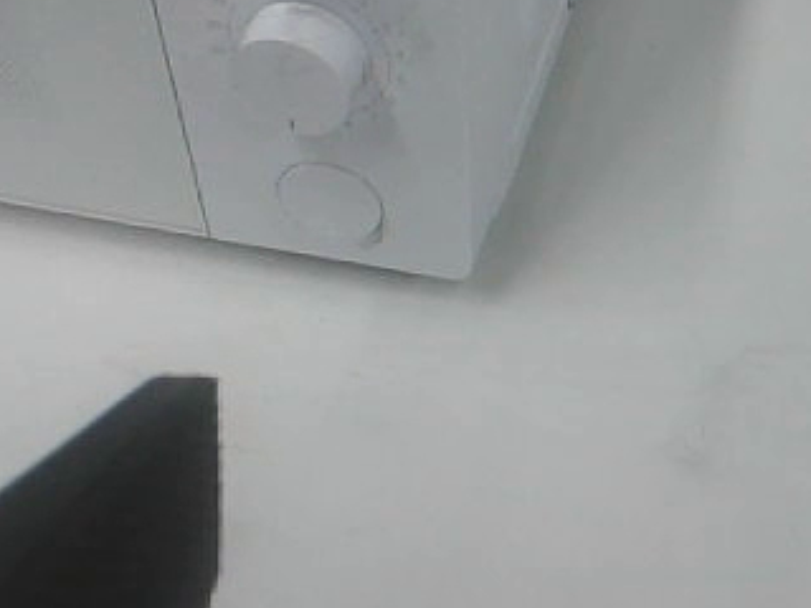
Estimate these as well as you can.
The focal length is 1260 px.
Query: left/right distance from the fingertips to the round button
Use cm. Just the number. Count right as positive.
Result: -7.6
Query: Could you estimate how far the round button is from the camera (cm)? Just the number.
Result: 41.0
